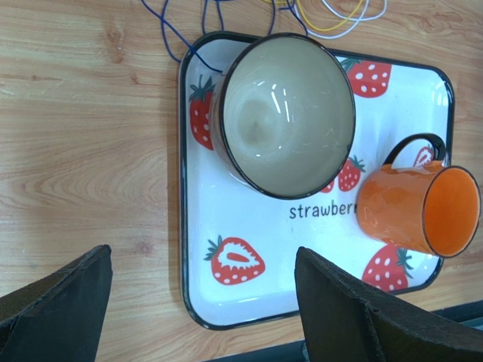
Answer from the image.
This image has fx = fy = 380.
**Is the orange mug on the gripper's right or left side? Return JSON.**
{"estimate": "right"}

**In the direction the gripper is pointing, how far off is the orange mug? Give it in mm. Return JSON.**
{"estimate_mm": 154}

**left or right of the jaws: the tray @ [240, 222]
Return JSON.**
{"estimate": "right"}

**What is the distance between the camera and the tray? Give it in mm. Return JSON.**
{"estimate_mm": 366}

